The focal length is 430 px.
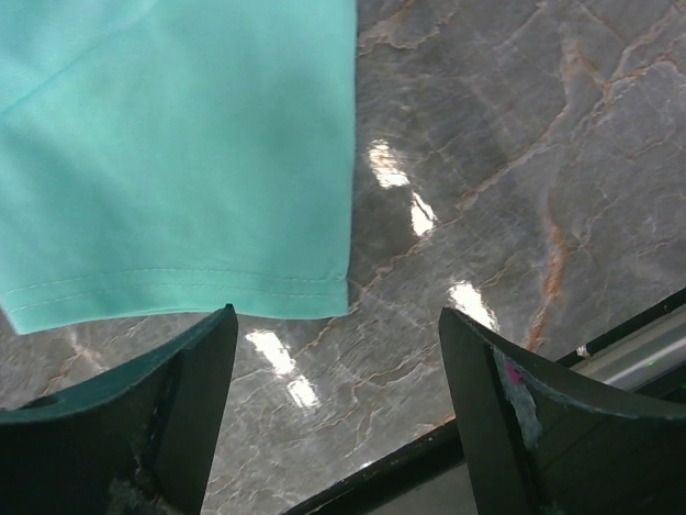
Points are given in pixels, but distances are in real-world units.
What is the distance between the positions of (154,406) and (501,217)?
143 mm

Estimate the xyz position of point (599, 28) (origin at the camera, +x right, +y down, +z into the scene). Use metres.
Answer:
(0.097, -0.086, 0.160)

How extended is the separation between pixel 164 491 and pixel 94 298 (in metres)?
0.099

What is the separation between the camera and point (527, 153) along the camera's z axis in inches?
6.66

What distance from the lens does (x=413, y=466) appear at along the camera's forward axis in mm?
202

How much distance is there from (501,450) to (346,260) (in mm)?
95

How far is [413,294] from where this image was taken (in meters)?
0.181

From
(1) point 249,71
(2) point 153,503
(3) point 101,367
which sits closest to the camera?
(2) point 153,503

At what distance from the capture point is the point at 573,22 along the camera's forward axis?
0.159 metres

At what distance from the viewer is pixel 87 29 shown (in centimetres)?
15.2

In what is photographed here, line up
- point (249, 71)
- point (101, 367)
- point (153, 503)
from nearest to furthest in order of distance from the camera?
point (153, 503) → point (249, 71) → point (101, 367)

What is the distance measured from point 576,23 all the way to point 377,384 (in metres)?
0.164

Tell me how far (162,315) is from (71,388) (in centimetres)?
9.7

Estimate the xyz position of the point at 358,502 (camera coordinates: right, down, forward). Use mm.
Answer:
(7, 117, 204)

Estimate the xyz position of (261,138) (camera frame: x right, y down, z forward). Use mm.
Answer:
(-31, -45, 164)

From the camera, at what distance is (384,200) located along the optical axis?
6.75 inches

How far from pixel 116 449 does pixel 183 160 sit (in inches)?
4.67

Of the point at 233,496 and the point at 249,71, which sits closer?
the point at 249,71

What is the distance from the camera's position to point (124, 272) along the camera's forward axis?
167 millimetres

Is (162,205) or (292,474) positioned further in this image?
(292,474)

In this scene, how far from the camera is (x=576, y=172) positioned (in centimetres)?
17.2

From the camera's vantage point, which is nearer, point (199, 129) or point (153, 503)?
point (153, 503)

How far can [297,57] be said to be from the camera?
157 millimetres
